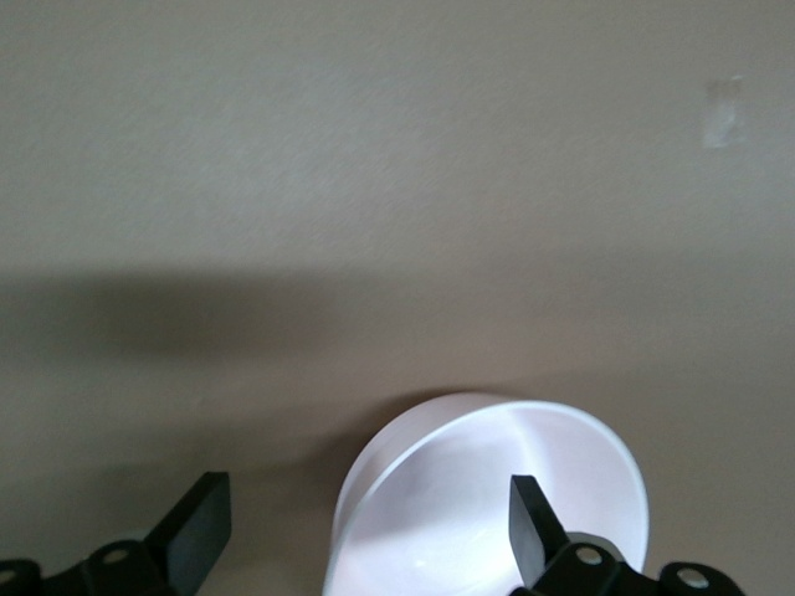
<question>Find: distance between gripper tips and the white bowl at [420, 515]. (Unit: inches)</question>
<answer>approximately 2 inches</answer>
